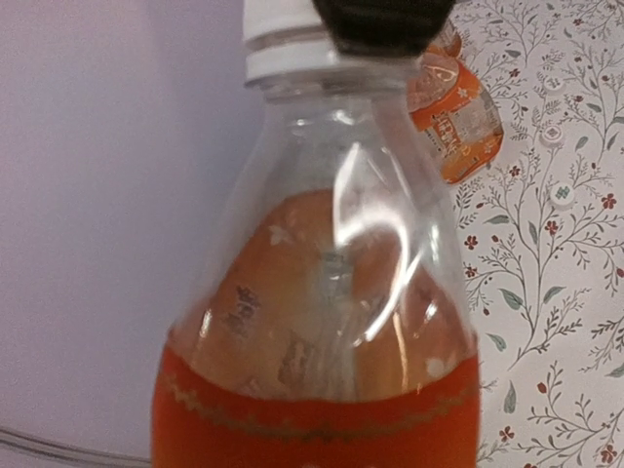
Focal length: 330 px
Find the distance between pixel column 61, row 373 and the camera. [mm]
445 millimetres

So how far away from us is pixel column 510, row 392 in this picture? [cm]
25.0 centimetres

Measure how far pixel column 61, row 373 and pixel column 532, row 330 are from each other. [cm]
70.4 centimetres

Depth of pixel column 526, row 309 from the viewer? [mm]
275 millimetres

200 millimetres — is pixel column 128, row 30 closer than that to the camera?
no

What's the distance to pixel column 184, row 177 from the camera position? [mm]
587 millimetres

